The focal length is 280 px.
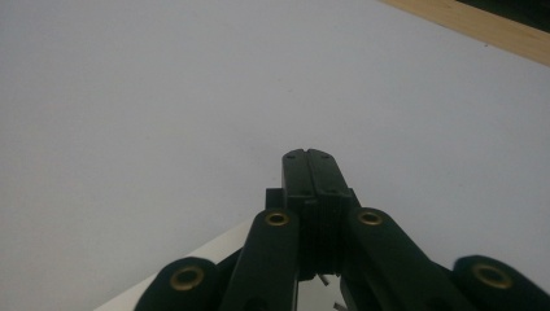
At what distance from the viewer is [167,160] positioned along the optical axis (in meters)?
0.184

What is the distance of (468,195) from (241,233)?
5.87 inches

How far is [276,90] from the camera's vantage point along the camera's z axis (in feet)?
0.729

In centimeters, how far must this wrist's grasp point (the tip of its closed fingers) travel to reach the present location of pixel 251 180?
7.0

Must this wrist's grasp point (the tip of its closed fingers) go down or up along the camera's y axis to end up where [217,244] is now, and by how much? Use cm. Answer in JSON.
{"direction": "down", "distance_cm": 3.1}

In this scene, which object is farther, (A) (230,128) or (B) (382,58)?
(B) (382,58)

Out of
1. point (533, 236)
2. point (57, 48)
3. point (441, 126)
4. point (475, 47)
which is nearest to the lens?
point (533, 236)

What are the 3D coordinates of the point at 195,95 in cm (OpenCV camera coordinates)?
(-6.1, -4.6, 21.6)

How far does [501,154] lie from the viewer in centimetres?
19.7

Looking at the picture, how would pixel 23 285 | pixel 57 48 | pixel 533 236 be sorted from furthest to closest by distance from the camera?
pixel 57 48, pixel 533 236, pixel 23 285

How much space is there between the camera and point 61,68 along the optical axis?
0.227 metres

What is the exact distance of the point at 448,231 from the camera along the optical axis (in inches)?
6.49

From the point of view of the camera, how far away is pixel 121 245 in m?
0.153

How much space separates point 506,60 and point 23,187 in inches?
15.24

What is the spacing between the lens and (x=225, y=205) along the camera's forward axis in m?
0.168

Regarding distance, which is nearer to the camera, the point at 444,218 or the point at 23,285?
the point at 23,285

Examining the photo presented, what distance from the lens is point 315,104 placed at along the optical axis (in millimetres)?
215

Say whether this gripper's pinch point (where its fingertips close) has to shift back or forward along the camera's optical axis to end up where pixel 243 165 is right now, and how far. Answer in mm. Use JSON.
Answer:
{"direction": "forward", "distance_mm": 71}

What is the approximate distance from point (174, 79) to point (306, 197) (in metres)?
0.186

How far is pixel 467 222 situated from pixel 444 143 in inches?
2.31

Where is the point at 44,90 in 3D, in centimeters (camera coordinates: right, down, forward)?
(-17.5, -5.0, 21.3)

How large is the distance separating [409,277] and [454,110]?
0.210m

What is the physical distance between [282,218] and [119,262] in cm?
11.9

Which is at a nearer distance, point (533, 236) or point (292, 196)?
point (292, 196)

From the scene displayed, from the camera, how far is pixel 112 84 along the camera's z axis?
0.717 feet

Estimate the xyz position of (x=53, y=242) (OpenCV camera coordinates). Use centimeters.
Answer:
(-12.0, 4.8, 15.2)

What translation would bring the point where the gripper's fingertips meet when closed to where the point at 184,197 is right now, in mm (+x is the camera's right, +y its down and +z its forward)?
(-63, 19, 57)
